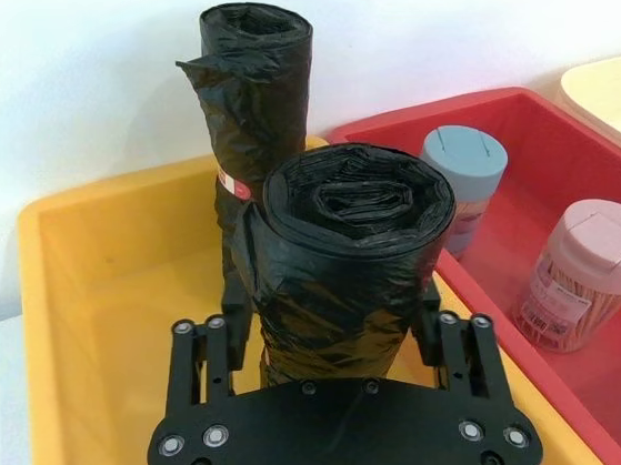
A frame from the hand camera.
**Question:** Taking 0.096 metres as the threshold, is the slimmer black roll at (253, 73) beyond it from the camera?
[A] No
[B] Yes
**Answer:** [B] Yes

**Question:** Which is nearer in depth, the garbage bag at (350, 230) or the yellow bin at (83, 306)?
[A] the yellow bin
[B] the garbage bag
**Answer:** [B] the garbage bag

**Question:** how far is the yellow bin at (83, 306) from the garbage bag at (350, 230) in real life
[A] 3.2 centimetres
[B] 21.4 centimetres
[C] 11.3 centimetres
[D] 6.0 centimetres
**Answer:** [B] 21.4 centimetres

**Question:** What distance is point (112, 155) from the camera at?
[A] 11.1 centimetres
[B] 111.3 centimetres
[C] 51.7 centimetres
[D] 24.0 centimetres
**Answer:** [D] 24.0 centimetres

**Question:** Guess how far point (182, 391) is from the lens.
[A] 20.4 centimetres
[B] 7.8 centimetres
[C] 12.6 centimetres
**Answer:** [C] 12.6 centimetres

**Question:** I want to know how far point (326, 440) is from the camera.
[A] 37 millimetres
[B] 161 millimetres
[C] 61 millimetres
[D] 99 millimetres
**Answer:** [D] 99 millimetres

